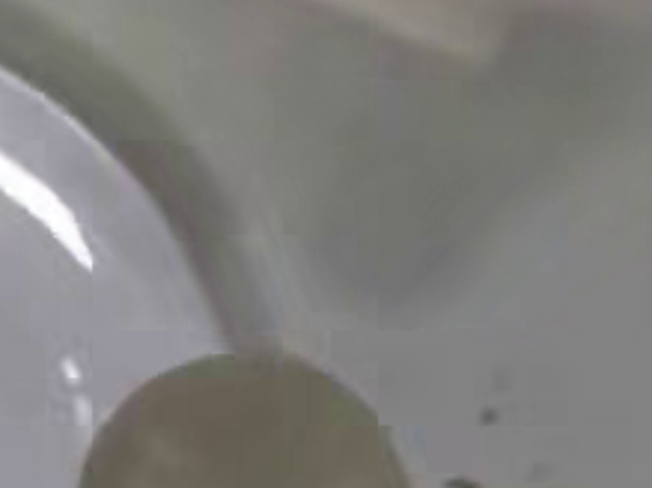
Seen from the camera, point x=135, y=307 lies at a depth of 34 centimeters.
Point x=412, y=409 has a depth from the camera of 38 centimeters.
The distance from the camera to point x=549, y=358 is 40 centimeters.
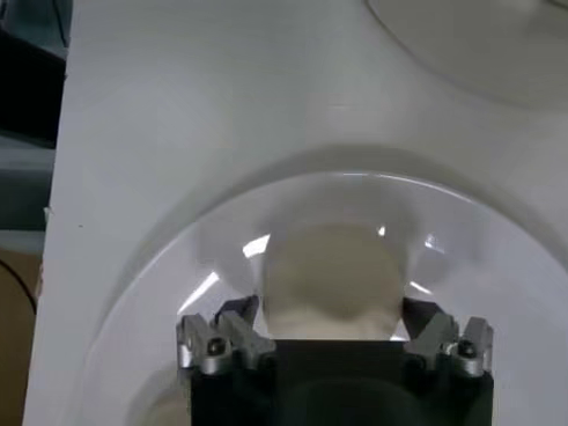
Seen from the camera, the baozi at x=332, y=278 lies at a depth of 23 centimeters.
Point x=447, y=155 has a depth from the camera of 24 centimeters.
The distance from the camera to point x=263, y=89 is 26 centimeters.
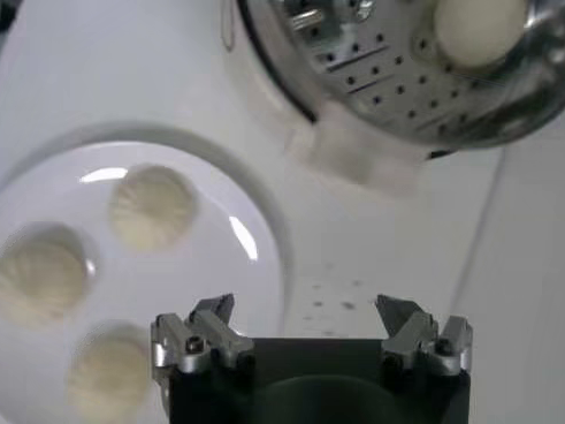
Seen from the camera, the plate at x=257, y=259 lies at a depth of 43 centimeters.
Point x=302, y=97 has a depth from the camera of 29 centimeters.
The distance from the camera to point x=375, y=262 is 48 centimeters.
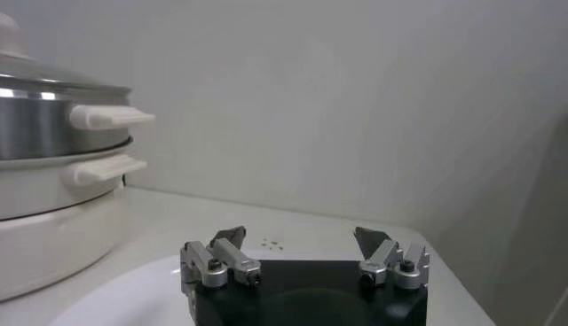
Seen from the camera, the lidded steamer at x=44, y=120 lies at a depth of 27 centimeters.
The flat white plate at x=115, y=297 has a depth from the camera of 27 centimeters.
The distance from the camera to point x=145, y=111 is 62 centimeters.
